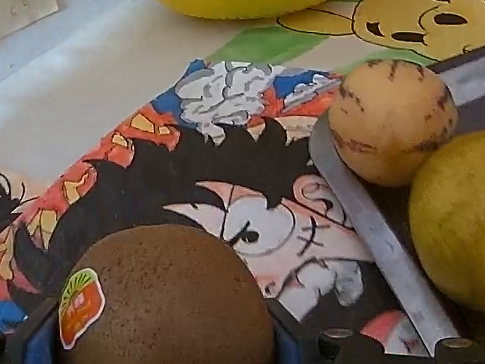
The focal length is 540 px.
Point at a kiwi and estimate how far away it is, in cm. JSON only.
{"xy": [174, 358], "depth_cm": 10.5}
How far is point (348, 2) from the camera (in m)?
0.374
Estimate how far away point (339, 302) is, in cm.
17.2
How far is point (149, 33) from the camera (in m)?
0.390
